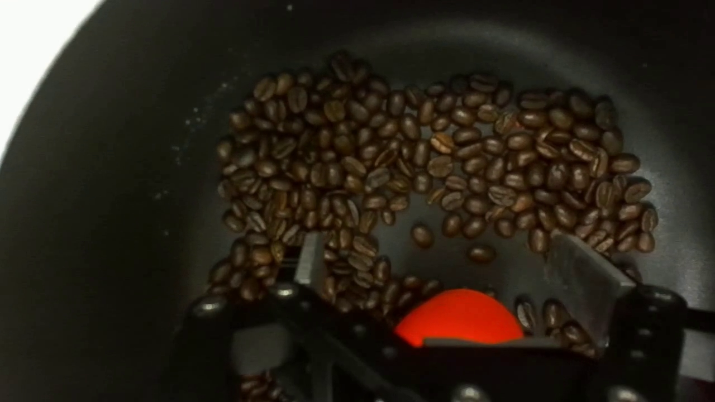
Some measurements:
Depth-wise, the point at x=104, y=101 or the point at x=513, y=275: which comes first?
The point at x=104, y=101
Is the point at x=252, y=334 less than 6 centimetres out from the lens?
Nope
The point at x=310, y=328 closer than 4.1 centimetres to the lens?
Nope
Which is the closer of the two, the point at x=634, y=376 or the point at x=194, y=227?
The point at x=634, y=376
How far is the point at x=513, y=275 away from the point at x=252, y=334?
12.9 centimetres
How far away from the viewer does the point at x=689, y=273 sit?
17.7 centimetres
Say how far the point at x=194, y=227 is from the point at x=310, y=328.
11.6 centimetres
Distance of the point at x=104, y=101 relative to the point at x=689, y=273?
23.0 centimetres
